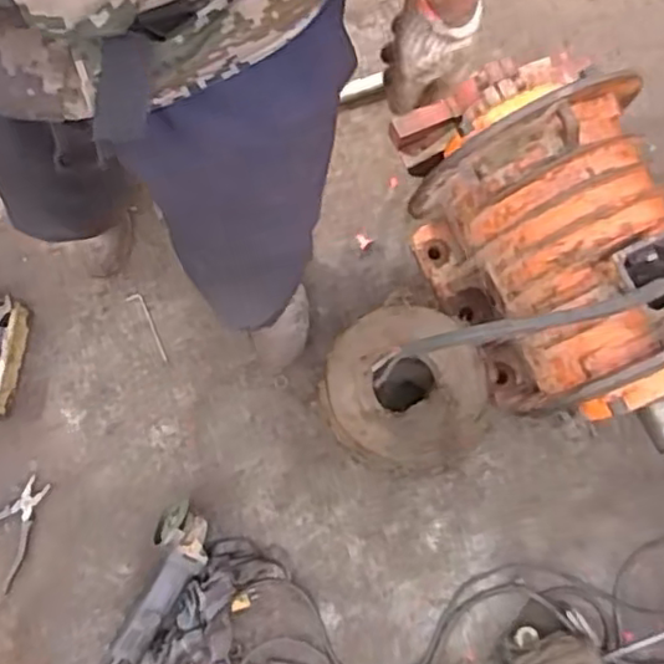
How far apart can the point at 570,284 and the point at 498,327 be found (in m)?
0.13

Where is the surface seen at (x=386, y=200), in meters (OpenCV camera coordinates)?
(0.095, -0.241, 1.377)

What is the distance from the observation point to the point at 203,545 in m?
1.22

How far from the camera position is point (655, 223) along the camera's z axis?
1043 millimetres

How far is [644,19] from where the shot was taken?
146.8cm

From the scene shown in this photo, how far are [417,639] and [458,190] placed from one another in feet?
2.42

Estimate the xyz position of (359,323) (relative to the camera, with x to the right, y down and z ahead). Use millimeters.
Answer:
(41, -14, 1205)

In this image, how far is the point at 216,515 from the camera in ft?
4.21

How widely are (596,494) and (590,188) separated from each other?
0.55 meters

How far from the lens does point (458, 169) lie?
1.09 m

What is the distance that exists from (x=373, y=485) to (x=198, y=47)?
3.107 ft

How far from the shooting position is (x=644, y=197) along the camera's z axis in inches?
42.14

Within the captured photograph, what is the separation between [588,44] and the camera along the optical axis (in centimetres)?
146.2

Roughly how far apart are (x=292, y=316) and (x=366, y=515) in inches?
14.21

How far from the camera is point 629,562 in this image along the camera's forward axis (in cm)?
128.0

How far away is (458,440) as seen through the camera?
3.863ft

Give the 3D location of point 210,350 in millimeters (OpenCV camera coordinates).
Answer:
(-219, 31, 1319)
